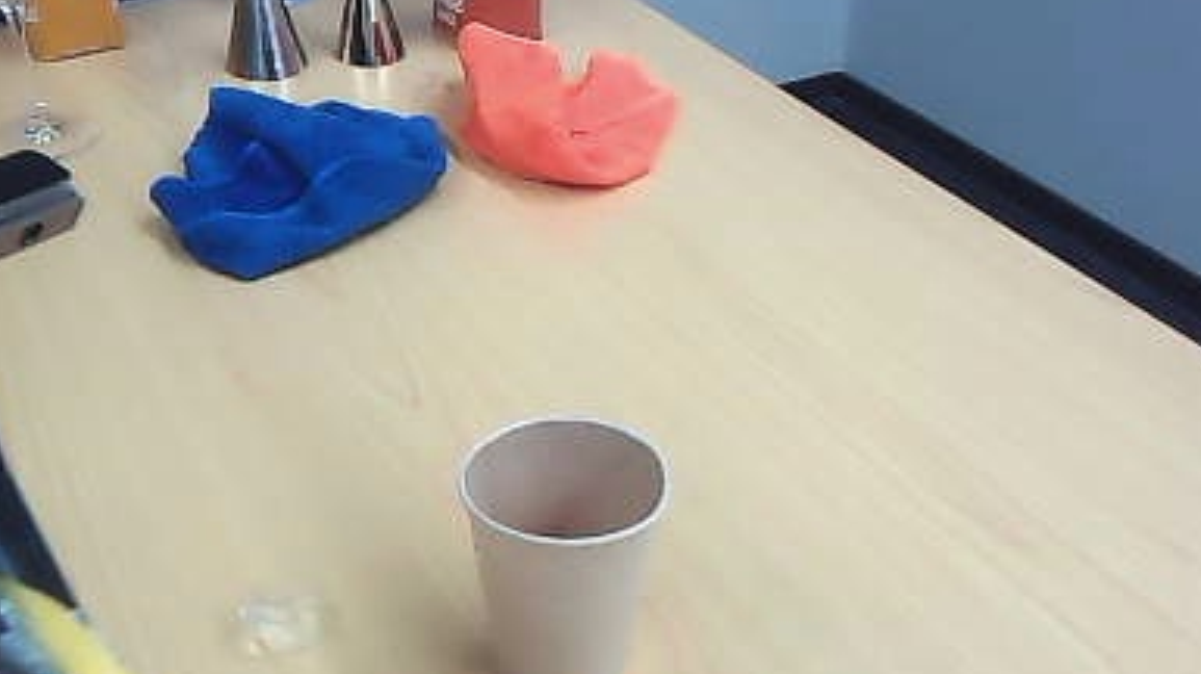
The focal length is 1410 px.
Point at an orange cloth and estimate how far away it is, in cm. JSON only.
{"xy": [594, 129], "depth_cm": 90.1}
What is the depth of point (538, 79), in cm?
92.0
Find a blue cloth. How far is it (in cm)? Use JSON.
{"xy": [282, 182], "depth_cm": 84.9}
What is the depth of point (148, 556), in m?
0.620
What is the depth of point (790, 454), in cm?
67.2
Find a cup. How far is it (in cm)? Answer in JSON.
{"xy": [559, 494], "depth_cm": 55.0}
